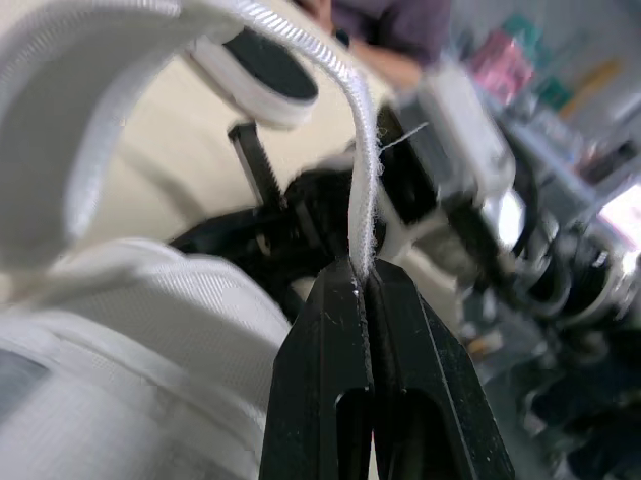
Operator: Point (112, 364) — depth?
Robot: 0.080 metres
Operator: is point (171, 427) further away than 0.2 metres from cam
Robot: no
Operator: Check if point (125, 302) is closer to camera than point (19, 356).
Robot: no
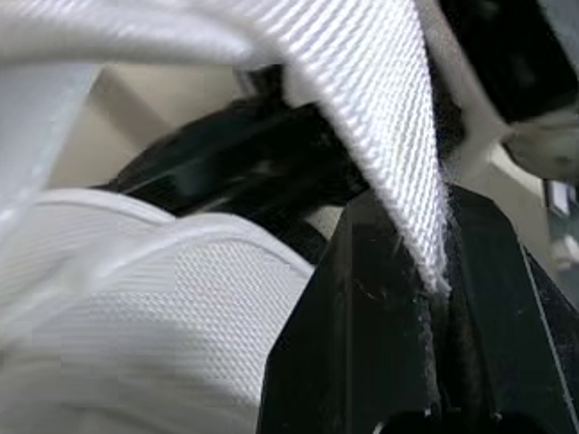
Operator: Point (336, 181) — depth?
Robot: 0.173 metres
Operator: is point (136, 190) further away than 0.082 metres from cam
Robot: yes
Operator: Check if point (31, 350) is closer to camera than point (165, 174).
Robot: yes
